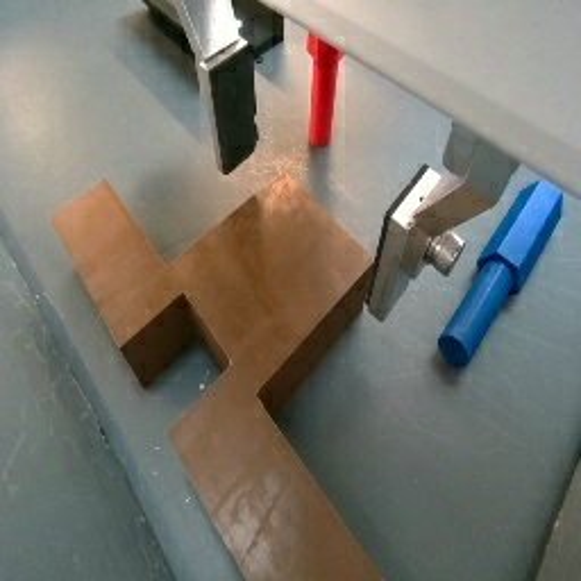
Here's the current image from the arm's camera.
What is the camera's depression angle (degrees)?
55 deg

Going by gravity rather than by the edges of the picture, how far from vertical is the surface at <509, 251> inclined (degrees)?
88 deg

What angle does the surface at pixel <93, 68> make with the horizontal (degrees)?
0 deg

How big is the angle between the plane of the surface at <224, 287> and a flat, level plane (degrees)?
0 deg

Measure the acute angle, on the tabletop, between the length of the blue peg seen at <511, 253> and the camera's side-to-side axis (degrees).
46 deg

